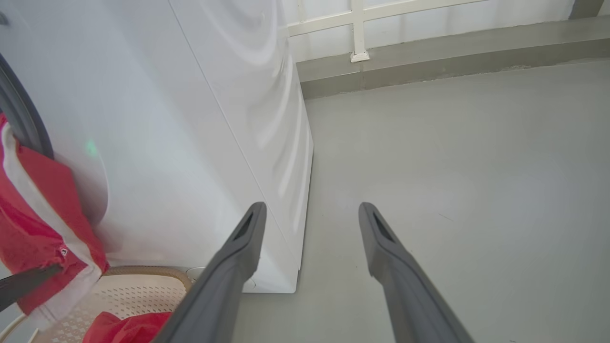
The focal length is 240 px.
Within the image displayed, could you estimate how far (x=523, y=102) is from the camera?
0.625 meters

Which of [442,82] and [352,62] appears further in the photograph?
[352,62]

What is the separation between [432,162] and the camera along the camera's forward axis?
55.6 centimetres

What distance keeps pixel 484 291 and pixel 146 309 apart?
0.582 meters

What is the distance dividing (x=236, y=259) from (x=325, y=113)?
2.566ft

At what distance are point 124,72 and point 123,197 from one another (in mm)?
148

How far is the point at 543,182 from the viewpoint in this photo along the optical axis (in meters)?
0.446

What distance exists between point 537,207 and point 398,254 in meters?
0.529

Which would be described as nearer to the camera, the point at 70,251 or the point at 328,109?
the point at 70,251

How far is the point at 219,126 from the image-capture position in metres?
0.208

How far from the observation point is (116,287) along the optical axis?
38.8 centimetres

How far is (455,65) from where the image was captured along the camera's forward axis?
786mm

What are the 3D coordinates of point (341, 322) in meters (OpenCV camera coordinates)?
(0.058, 0.245, 0.367)

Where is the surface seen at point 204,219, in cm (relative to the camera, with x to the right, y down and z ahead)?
(-11.0, 5.5, 25.4)

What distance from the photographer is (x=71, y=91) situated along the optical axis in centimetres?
15.2

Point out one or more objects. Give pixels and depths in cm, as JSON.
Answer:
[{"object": "white rail", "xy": [354, 29], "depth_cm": 85.0}]

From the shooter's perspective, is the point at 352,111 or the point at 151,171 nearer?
the point at 151,171

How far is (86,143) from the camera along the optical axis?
196 mm
